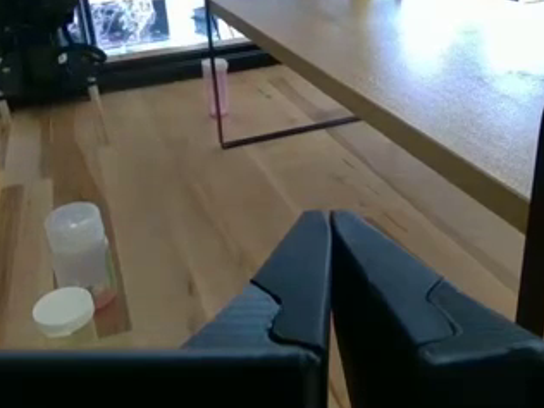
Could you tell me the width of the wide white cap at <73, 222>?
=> About 3.2 centimeters.
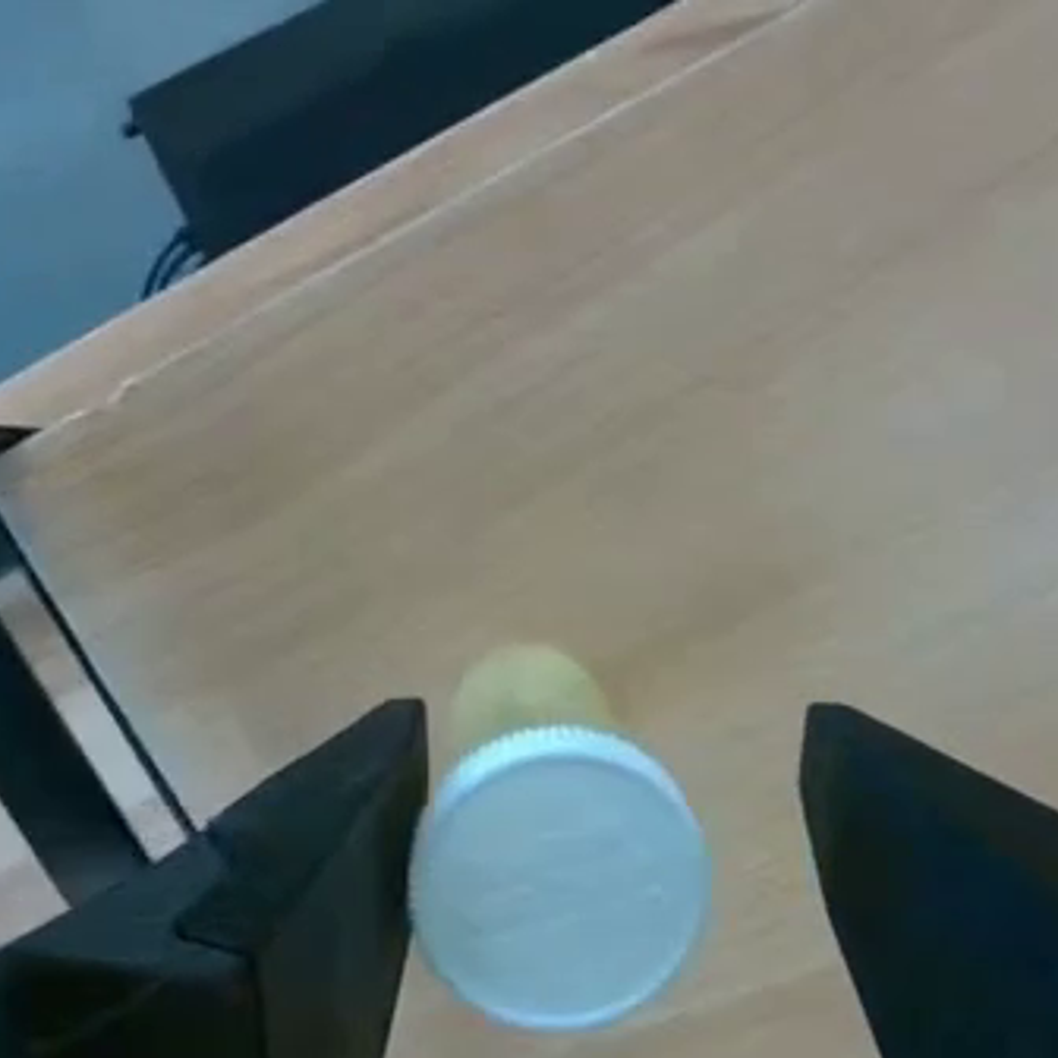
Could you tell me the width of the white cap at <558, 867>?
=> About 2.7 centimeters.
